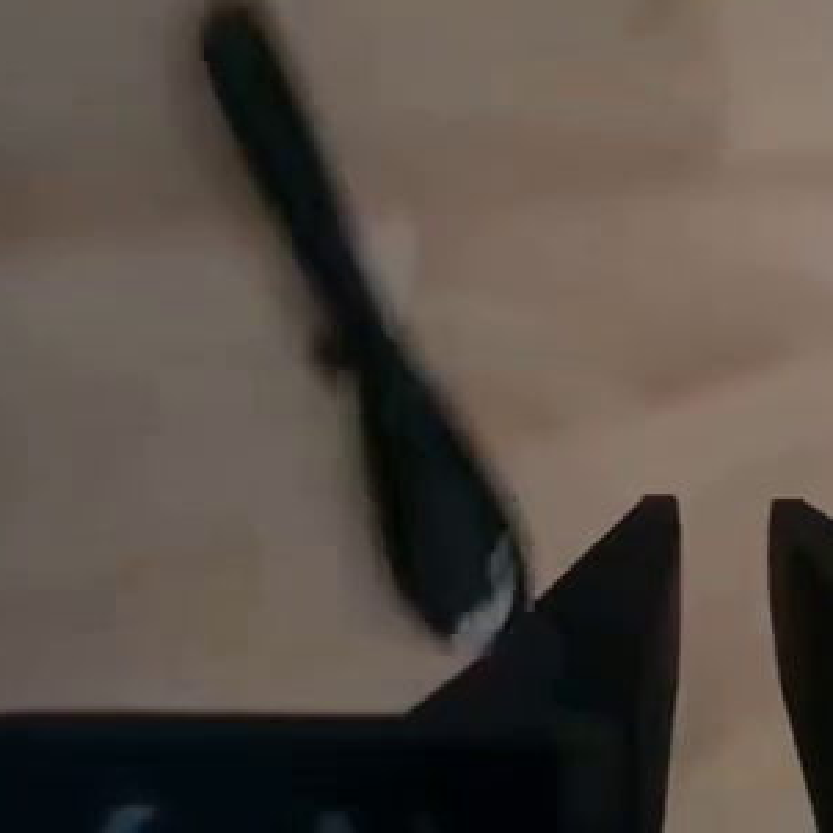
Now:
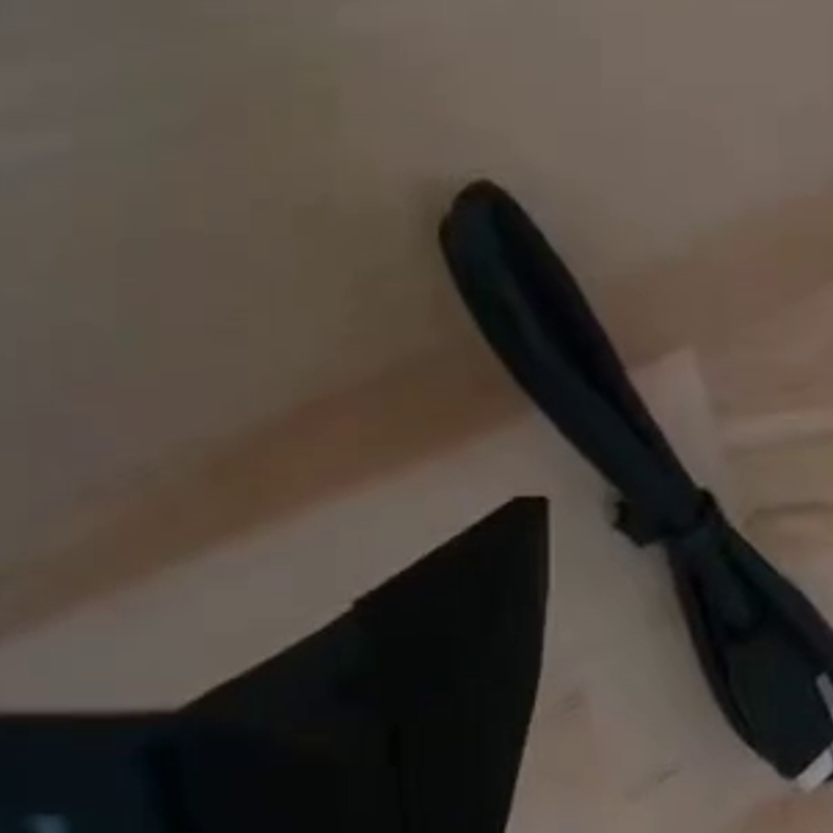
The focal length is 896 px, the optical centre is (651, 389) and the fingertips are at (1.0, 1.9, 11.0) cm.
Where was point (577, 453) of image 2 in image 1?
[300, 269]
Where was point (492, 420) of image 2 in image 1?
[219, 225]
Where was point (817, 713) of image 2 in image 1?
[478, 561]
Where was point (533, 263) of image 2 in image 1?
[280, 80]
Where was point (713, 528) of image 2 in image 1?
[399, 370]
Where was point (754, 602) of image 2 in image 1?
[439, 444]
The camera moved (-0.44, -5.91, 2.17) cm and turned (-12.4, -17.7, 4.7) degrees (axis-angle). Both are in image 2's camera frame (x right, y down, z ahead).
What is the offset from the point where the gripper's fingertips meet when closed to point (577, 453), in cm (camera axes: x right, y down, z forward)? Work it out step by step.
Same point in image 1: (300, 269)
Lens distortion: small
With the camera's turn undone = (300, 269) rotated by (12.4, 17.7, -4.7) degrees = (568, 96)
Shift in y = 96 - 453 = -357 px
Pixels from centre = 96 - 389 = -293 px
Depth = (focal length * move down - pixels from centre * move ahead) / shift = (896 * (-5.91) - (-293) * 2.17) / (-357) = (-5295.36 - (-635.81)) / (-357) = -4659.55 / (-357) = 13.1 cm
Right of the camera = (x - centre x) * depth / focal length = (577 - 651) * 13.1 / 896 = -1.1 cm
Down from the camera = (y - centre y) * depth / focal length = (453 - 389) * 13.1 / 896 = 0.9 cm
Offset = (right, down, depth) - fingertips = (-1.1, 0.9, 13.1) - (1.0, 1.9, 11.0) = (-2.1, -1.0, 2.1) cm
Is that point where the fingertips would close? no
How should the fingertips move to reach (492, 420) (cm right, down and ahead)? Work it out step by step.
Same point in image 1: (219, 225)
Lens distortion: small
With the camera's turn undone = (219, 225) rotated by (12.4, 17.7, -4.7) degrees = (491, 63)
Shift in y = 63 - 420 = -357 px
Pixels from centre = 63 - 389 = -326 px
Depth = (focal length * move down - pixels from centre * move ahead) / shift = (896 * (-5.91) - (-326) * 2.17) / (-357) = (-5295.36 - (-707.42)) / (-357) = -4587.94 / (-357) = 12.9 cm
Right of the camera = (x - centre x) * depth / focal length = (492 - 651) * 12.9 / 896 = -2.3 cm
Down from the camera = (y - centre y) * depth / focal length = (420 - 389) * 12.9 / 896 = 0.4 cm
Offset = (right, down, depth) - fingertips = (-2.3, 0.4, 12.9) - (1.0, 1.9, 11.0) = (-3.3, -1.5, 1.9) cm
Is that point where the fingertips would close? no
